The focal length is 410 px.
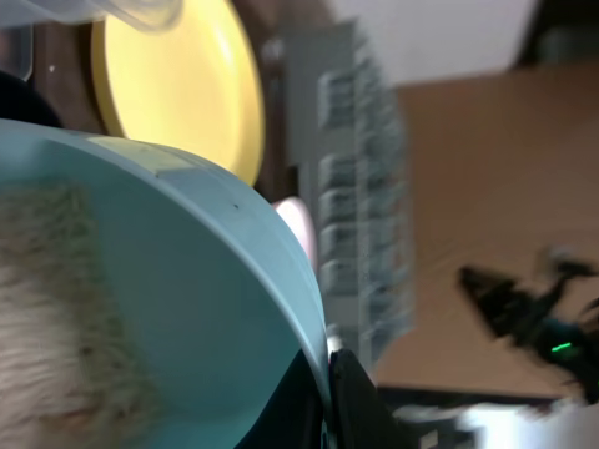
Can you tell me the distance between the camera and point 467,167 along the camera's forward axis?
1021mm

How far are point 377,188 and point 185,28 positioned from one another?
20.17 inches

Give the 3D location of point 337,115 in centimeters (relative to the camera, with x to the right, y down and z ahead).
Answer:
(4.3, -12.3, 45.5)

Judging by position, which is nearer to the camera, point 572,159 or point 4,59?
point 4,59

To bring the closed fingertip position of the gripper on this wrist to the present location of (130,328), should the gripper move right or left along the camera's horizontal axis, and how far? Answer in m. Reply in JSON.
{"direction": "left", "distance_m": 0.061}

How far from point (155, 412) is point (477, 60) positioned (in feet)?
3.490

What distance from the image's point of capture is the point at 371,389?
0.070 meters

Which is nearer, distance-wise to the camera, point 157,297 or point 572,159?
point 157,297

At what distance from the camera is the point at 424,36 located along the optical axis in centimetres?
86.7

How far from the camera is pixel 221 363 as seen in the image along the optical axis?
13.8 centimetres

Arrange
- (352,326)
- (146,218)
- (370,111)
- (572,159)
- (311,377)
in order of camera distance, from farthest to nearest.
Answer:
(572,159) → (370,111) → (352,326) → (146,218) → (311,377)

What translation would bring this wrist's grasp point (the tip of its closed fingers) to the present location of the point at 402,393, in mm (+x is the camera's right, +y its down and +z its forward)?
(272, 418, 971)

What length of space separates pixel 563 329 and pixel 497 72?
0.769 m

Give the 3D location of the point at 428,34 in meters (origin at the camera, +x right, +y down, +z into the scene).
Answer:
(0.279, -0.411, 0.857)

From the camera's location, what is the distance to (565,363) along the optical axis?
0.457 m

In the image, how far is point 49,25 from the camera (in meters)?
0.209

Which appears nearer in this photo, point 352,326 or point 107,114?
point 107,114

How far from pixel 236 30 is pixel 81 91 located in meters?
0.161

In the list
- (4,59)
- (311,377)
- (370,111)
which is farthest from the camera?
(370,111)

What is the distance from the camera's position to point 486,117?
1.006 meters

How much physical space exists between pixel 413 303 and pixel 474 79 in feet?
1.985

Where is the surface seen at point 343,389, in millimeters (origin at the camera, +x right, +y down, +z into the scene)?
(8, 29, 70)

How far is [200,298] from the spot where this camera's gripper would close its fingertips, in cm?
5.5

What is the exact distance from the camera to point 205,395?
0.139 meters

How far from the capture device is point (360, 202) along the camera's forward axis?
44.3 cm

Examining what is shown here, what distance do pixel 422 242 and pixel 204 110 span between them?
2.763 feet

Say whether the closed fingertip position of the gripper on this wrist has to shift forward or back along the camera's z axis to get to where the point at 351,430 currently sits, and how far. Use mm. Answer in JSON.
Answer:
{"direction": "back", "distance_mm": 37}
